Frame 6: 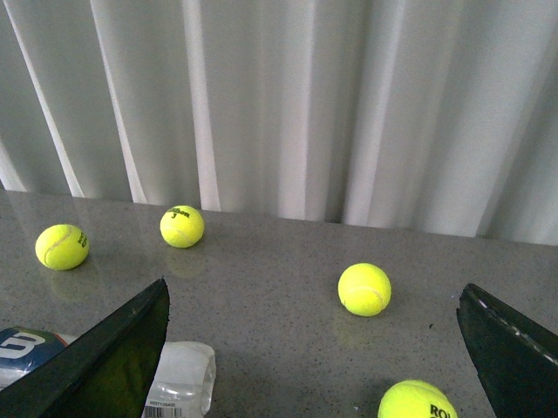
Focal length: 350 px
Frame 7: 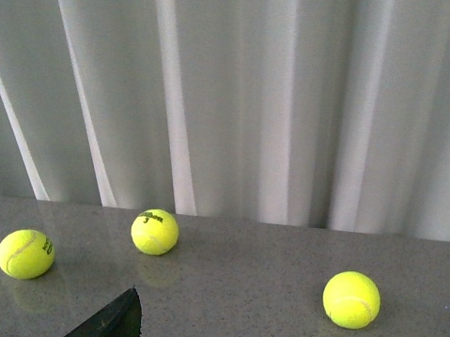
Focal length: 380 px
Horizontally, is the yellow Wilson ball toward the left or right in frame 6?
left

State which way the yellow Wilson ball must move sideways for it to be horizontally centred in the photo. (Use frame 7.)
right

